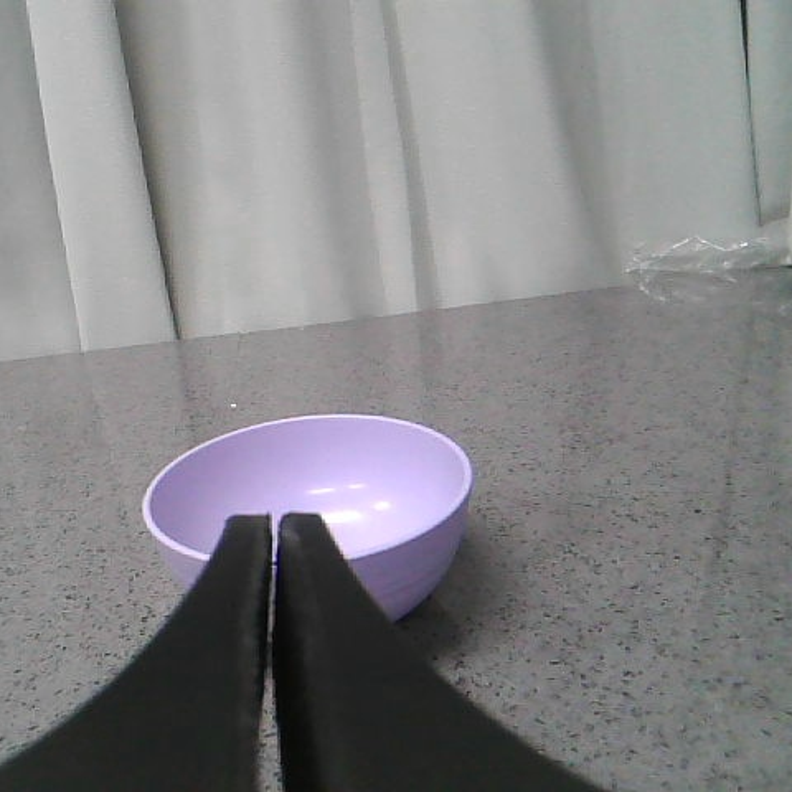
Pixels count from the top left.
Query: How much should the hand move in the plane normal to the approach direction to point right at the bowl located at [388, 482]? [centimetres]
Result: right by 5.3 cm, down by 11.2 cm
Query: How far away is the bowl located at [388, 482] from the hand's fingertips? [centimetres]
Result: 26.1 cm
